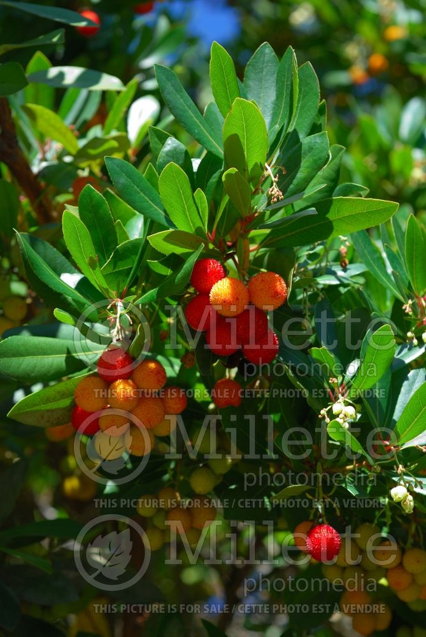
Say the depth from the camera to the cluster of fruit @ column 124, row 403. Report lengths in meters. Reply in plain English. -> 0.531 m, roughly.
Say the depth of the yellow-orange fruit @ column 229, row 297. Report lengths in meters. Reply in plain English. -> 0.525 m, roughly.
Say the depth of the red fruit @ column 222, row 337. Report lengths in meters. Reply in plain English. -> 0.548 m, roughly.
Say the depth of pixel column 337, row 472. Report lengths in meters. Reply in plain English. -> 0.576 m, roughly.
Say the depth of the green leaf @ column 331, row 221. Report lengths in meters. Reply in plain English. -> 0.556 m, roughly.
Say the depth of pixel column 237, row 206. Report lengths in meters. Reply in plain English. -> 0.543 m, roughly.
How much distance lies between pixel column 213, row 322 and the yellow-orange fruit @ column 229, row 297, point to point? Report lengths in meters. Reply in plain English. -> Looks like 0.027 m.
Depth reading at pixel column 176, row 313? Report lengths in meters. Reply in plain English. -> I'd estimate 0.588 m.
